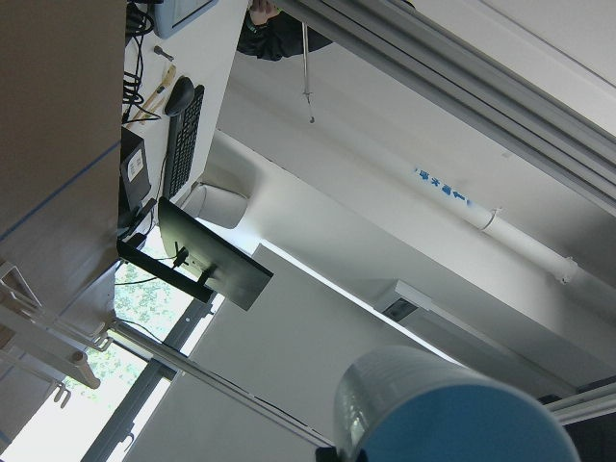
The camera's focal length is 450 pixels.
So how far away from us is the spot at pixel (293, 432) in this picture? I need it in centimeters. The distance between the lens and the spot at pixel (293, 432) is 135.6 centimeters.
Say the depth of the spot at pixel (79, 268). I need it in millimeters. From the viewpoint of this photo, the spot at pixel (79, 268) is 903 millimeters away.
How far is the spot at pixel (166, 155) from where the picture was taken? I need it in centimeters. The distance from the camera to the spot at pixel (166, 155) is 131.1 centimeters.
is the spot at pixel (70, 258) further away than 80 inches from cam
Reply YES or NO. NO
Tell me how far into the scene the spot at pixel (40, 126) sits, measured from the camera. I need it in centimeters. The spot at pixel (40, 126) sits 54.6 centimeters from the camera.
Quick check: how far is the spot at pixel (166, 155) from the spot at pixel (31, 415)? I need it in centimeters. The estimated distance from the spot at pixel (31, 415) to the spot at pixel (166, 155) is 77.2 centimeters.
